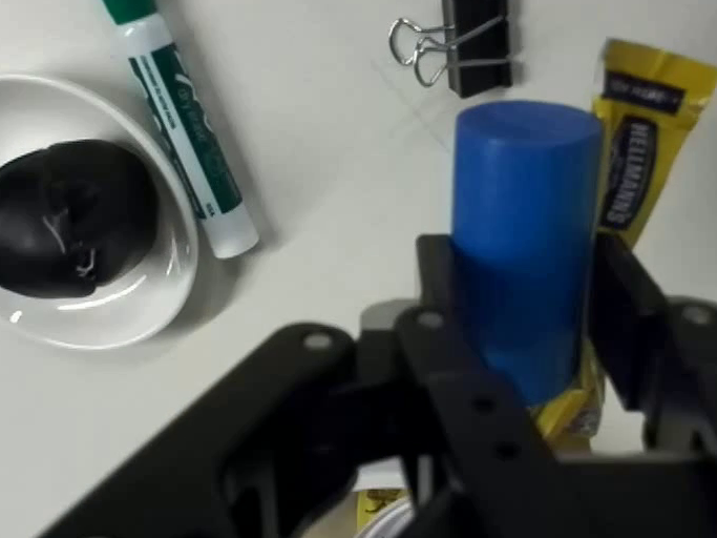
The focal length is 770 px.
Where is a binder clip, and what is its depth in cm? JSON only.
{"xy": [475, 32], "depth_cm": 24.2}
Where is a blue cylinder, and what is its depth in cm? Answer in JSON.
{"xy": [526, 142], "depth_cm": 14.4}
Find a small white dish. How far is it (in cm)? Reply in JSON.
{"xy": [3, 116], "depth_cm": 29.0}
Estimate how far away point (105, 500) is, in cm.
8.8
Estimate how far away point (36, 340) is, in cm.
35.3
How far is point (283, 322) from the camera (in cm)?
32.0
